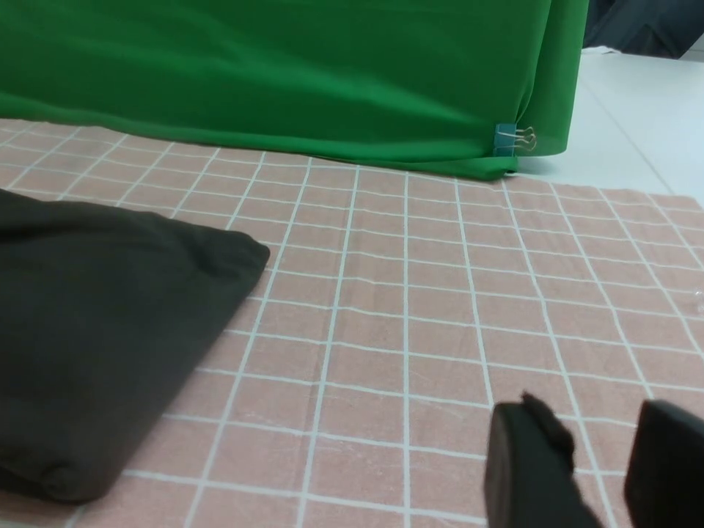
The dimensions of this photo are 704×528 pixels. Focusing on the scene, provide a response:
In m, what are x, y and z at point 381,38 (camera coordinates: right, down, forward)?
(0.027, -0.203, 0.604)

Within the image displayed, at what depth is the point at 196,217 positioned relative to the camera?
19.49 inches

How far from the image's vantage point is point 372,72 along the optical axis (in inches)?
24.36

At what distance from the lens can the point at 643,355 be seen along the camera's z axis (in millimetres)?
389

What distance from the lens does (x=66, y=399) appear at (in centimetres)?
28.1

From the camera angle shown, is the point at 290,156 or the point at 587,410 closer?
the point at 587,410

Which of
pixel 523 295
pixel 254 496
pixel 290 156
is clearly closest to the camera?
pixel 254 496

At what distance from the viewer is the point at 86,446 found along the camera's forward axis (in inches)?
10.25

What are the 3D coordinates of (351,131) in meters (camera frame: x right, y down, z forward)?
(0.000, -0.127, 0.639)

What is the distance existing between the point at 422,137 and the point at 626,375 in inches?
13.09

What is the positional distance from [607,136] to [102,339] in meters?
0.61

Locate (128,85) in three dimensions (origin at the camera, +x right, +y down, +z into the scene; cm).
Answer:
(-21.8, -17.4, 65.2)

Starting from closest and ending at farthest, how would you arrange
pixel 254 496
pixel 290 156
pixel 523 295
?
pixel 254 496 → pixel 523 295 → pixel 290 156

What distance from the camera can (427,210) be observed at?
53.8 cm

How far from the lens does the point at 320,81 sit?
624mm

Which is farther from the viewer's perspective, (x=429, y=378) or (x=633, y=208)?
(x=633, y=208)

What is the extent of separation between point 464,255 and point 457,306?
70 millimetres

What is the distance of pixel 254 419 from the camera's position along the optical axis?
1.049 feet

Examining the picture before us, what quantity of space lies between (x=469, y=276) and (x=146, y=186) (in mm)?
267

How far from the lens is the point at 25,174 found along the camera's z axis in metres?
0.53

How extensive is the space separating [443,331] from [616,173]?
0.36 metres

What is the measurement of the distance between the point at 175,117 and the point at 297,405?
0.42 metres

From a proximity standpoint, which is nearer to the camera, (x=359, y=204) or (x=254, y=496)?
(x=254, y=496)
